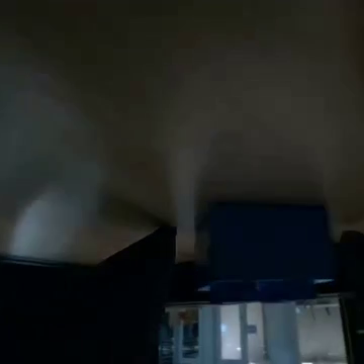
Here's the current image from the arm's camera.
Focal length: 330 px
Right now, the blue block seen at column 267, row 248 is 2.3 cm from the gripper tips.
